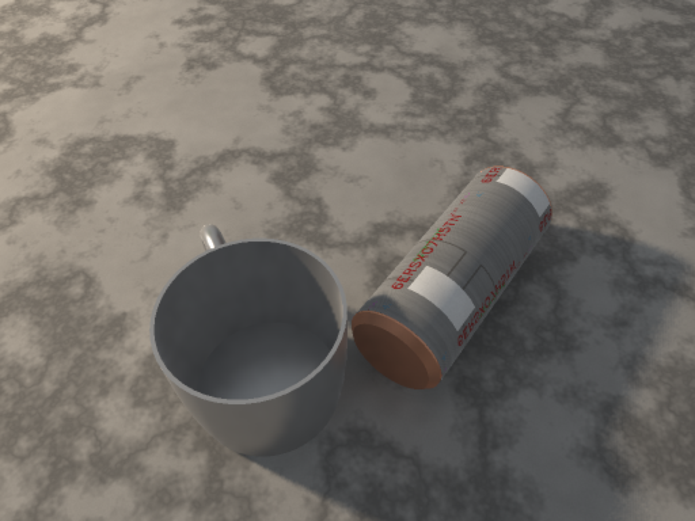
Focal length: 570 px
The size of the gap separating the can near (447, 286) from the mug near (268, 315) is 0.6 centimetres.
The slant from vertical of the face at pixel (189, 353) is 5 degrees.
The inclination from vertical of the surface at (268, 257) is 0 degrees.
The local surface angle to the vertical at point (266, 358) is 90 degrees.
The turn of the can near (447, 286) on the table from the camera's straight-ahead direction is 38 degrees.
